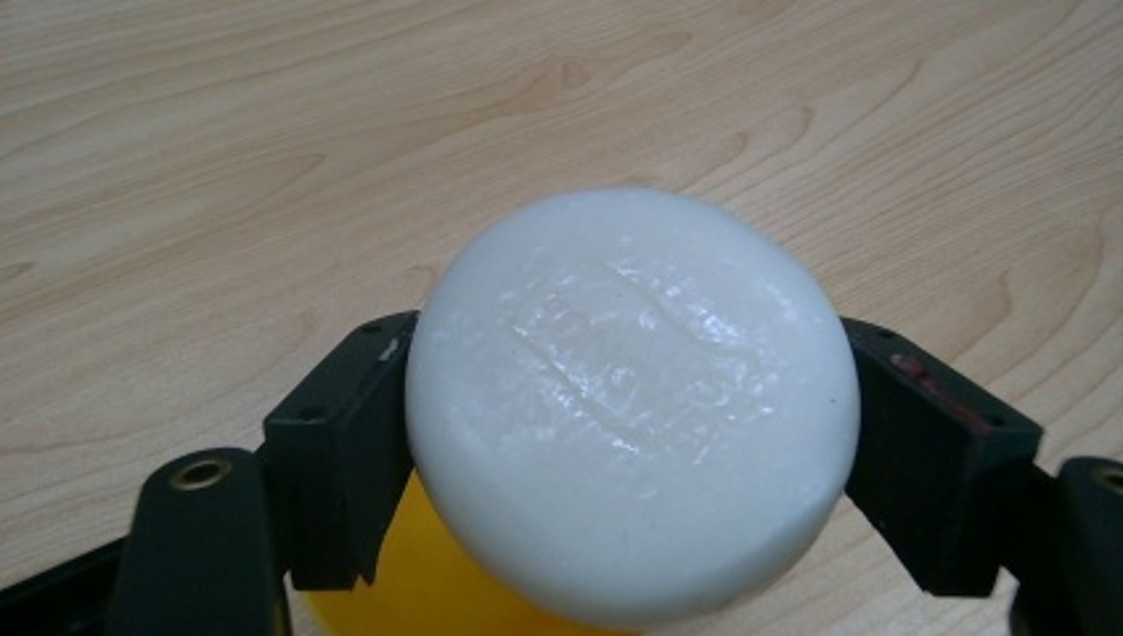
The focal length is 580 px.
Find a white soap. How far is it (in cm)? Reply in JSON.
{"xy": [634, 380], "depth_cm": 7.4}
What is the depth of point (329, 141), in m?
0.213
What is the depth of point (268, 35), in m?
0.234
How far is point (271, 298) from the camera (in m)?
0.186
